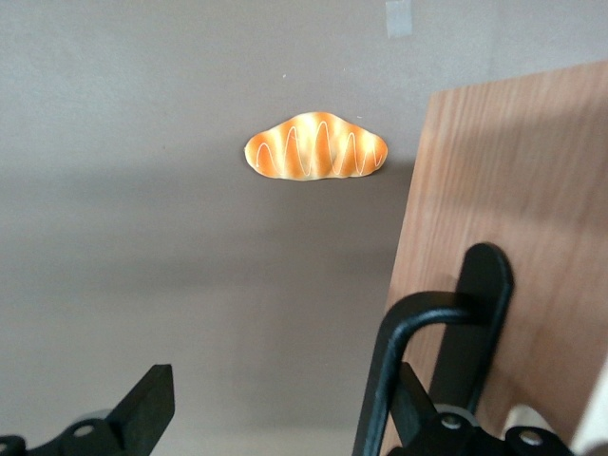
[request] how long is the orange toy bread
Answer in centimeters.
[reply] 13.0 cm
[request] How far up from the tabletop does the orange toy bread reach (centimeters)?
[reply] 3.8 cm
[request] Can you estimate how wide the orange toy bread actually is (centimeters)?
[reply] 6.0 cm
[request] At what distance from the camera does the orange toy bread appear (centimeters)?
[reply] 33.0 cm
